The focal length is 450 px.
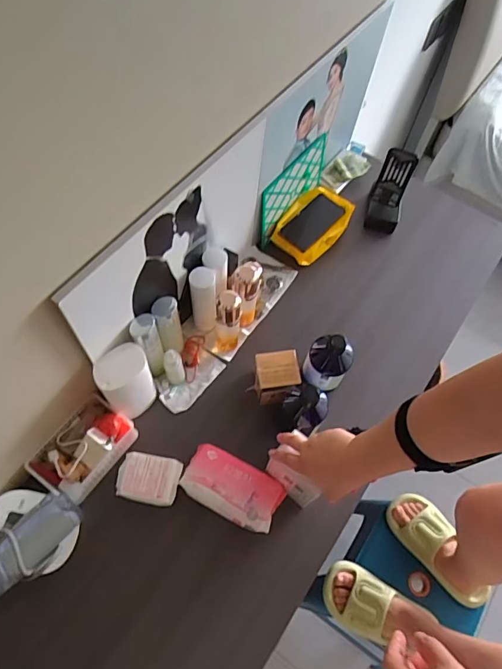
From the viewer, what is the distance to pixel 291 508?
0.79m

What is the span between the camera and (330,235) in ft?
3.31

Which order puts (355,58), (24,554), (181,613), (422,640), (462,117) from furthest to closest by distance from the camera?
(462,117) > (355,58) > (181,613) > (24,554) > (422,640)

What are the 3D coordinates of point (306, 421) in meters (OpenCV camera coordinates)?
(0.093, 0.147, 0.762)

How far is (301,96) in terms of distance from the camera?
2.611 feet

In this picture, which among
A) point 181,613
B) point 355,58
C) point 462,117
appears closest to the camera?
point 181,613

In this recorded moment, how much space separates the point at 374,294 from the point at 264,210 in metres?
0.33

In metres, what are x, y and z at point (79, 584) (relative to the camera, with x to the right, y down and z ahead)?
(-0.280, 0.407, 0.731)

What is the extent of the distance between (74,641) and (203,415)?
40.7 centimetres

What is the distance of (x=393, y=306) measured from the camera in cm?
106.1

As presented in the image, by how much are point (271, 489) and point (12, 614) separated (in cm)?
46.3

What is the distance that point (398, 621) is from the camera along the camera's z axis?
88.6cm

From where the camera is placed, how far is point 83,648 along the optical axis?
2.284 feet

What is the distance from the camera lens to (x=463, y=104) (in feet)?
5.58

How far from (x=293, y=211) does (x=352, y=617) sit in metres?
0.88

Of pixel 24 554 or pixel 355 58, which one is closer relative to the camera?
pixel 24 554

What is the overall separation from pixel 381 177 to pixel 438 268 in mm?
263

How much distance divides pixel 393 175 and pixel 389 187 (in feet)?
0.09

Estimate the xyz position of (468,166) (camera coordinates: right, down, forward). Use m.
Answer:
(0.835, -0.648, 1.762)

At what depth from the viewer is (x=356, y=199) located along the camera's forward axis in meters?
1.18

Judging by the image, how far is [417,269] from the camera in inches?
43.55

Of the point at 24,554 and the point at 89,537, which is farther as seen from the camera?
the point at 89,537
